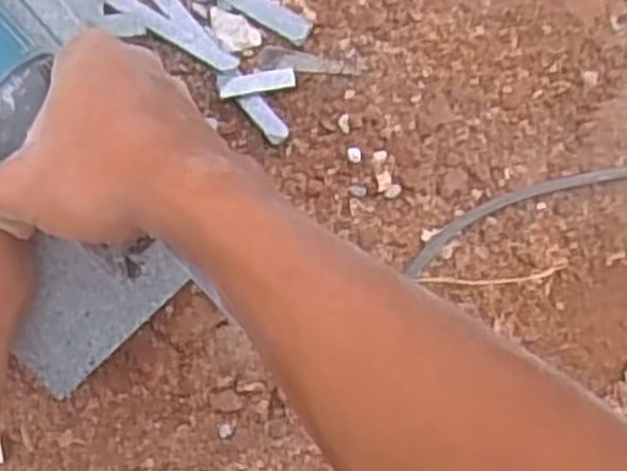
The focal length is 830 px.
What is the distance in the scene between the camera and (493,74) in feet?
1.764

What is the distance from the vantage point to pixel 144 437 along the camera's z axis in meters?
0.486

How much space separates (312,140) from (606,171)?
0.176 meters

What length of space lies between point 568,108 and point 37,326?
0.343 metres

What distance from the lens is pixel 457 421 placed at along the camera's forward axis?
0.857ft

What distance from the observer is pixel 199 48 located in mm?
508

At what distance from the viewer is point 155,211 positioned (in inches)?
12.55

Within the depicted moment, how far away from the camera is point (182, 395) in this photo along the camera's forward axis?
495 mm

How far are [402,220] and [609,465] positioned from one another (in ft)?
0.964

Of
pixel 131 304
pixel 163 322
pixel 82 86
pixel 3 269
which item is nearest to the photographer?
pixel 82 86

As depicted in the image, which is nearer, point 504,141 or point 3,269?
point 3,269

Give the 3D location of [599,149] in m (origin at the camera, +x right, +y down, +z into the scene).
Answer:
(0.166, -0.050, 0.552)

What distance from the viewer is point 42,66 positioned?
14.43 inches

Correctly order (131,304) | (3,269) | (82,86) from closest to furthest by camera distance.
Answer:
(82,86) < (3,269) < (131,304)

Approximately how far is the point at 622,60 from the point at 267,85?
211 mm

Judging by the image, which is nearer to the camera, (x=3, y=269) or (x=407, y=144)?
(x=3, y=269)

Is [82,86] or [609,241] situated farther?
[609,241]

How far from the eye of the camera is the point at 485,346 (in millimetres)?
281

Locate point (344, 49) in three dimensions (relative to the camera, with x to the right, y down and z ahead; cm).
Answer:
(1.5, -11.2, 52.9)

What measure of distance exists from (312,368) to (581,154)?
1.059 ft

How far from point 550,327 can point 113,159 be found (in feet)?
1.065

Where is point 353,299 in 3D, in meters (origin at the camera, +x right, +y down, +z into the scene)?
(0.012, 0.022, 0.290)

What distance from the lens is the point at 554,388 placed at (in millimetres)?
269
